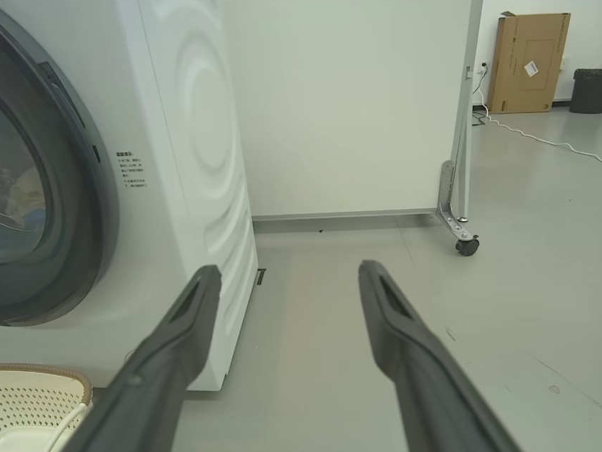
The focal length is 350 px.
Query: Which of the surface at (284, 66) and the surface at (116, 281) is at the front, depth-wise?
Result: the surface at (116, 281)
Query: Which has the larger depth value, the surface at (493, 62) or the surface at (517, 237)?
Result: the surface at (493, 62)
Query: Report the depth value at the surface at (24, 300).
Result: 0.491m
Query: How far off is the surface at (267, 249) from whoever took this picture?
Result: 1.120m
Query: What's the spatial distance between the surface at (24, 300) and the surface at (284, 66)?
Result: 0.804m
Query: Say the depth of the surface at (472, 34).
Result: 0.927m
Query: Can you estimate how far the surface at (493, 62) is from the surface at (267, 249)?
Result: 2.653m
